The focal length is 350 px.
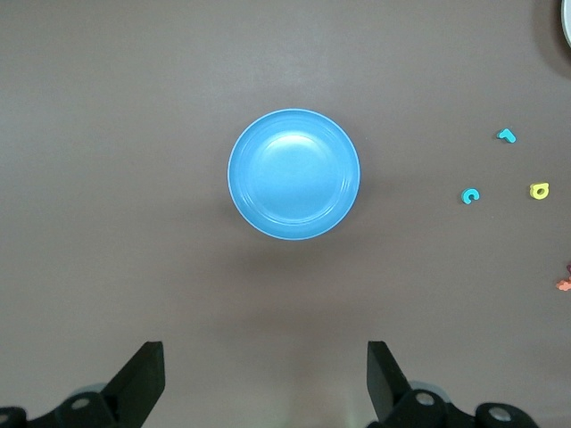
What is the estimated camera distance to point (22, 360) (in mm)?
620

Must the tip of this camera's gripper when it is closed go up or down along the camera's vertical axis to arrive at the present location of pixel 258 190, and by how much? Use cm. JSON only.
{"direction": "up", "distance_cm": 10.5}

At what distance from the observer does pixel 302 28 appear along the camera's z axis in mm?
488

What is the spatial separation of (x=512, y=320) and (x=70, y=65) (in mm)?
824

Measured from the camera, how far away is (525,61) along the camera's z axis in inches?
19.64

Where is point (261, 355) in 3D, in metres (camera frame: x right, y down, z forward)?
(-0.047, 0.246, 0.618)

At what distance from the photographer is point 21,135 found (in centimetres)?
52.3

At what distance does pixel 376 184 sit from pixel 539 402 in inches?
20.83

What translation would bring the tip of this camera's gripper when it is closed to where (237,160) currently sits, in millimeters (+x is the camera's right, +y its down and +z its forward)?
(-65, -148, 355)

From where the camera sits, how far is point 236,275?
0.580 m

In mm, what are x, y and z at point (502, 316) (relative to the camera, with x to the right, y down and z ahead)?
(375, 174, 600)

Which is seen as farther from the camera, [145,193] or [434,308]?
[434,308]

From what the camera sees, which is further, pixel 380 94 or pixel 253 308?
pixel 253 308

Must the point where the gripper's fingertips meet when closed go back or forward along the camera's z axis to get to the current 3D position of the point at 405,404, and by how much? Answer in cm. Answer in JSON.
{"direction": "back", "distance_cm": 6.1}

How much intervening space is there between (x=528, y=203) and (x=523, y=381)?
1.108 ft

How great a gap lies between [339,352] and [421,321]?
6.07 inches

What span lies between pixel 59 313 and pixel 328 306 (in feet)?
1.540

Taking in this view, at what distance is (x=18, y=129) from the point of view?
1.709 ft

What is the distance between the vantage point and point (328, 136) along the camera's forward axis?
0.515 metres

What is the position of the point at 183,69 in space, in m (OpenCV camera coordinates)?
(-0.153, -0.217, 0.500)

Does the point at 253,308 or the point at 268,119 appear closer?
the point at 268,119

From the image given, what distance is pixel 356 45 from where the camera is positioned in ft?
1.619

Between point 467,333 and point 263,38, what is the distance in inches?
23.34

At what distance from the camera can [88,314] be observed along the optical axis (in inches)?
23.55

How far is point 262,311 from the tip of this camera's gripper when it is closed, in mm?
445
